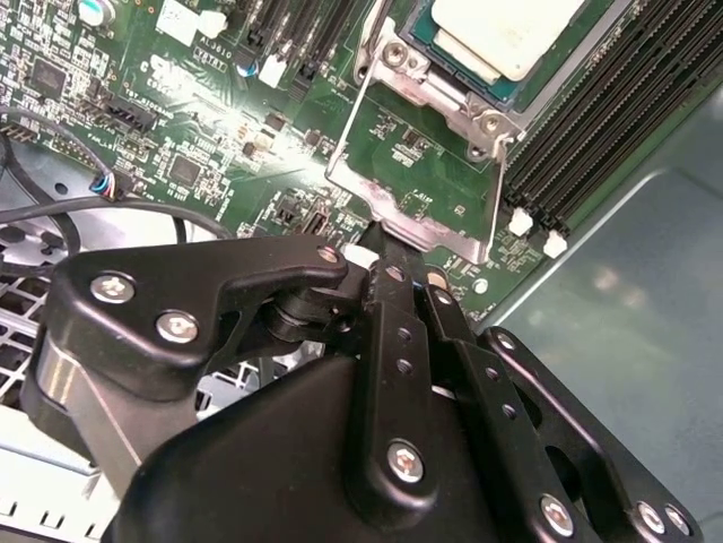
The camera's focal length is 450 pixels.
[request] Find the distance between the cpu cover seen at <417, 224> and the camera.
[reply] 0.161 m
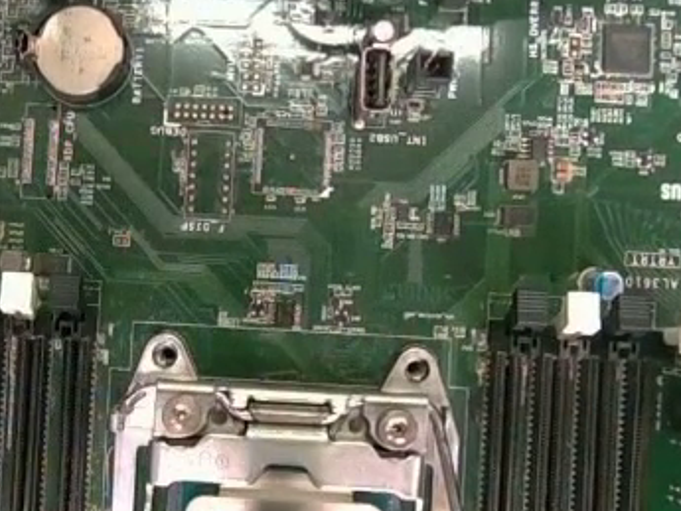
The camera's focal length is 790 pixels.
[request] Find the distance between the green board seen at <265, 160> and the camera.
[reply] 0.176 m
